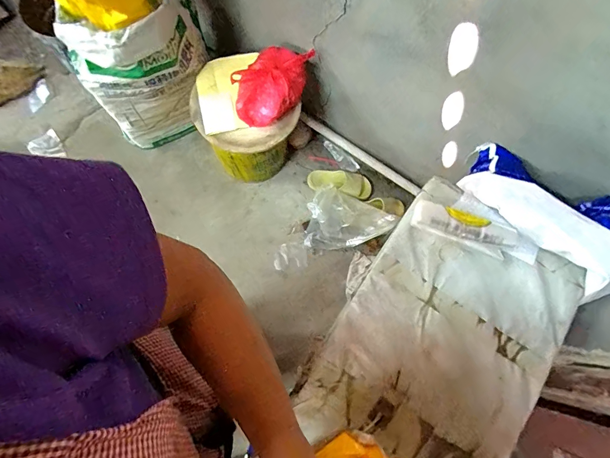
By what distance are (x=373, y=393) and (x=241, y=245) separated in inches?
29.66

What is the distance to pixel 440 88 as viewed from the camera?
0.911 m

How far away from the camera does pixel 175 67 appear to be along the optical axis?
955mm

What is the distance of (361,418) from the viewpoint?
66.1 centimetres

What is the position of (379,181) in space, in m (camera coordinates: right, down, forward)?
(0.276, -0.176, 1.322)

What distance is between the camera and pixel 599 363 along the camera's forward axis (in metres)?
0.717

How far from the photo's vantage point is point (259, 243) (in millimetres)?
1287

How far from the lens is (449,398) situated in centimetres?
67.6

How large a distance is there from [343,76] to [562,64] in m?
0.534

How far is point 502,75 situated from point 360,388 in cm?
75.1

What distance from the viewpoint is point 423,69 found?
89.0cm

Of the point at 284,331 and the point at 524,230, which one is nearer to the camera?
the point at 524,230

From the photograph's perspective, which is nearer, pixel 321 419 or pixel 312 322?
pixel 321 419

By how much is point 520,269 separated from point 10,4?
1.847 m

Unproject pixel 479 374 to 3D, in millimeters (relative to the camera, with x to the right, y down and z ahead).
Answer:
(337, 280, 690)

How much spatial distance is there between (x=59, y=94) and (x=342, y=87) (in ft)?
3.426

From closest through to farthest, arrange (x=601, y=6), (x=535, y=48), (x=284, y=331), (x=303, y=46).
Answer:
(x=601, y=6), (x=535, y=48), (x=303, y=46), (x=284, y=331)

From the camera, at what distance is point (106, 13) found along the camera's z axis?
80.9 cm

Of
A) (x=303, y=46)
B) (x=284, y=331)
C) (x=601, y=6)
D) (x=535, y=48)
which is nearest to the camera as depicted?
(x=601, y=6)

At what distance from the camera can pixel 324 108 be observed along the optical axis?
1205 millimetres

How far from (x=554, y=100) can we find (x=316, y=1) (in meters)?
0.598

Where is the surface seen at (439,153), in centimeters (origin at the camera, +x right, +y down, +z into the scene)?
(40.8, -22.9, 108.9)
